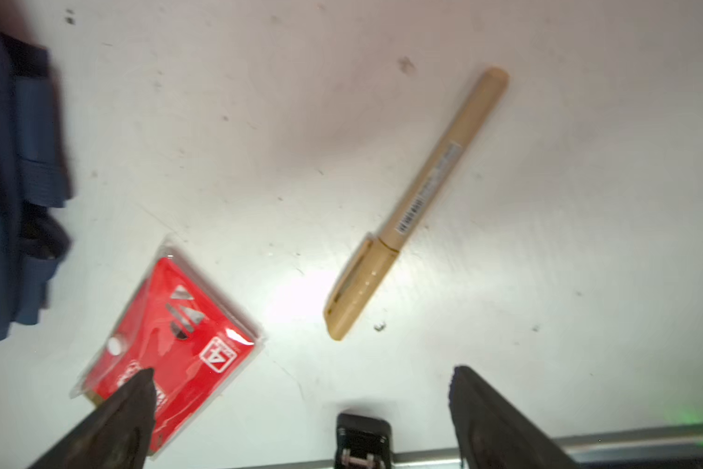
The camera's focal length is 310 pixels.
Swiping the flat red packet located at [173, 343] away from the gripper: right or left, from the camera's view?
Answer:
Left.
Taking x to grow rightward, would the offset dx = x_object - x_centre for the flat red packet located at [173, 343] be negative or positive?
Answer:
Negative.
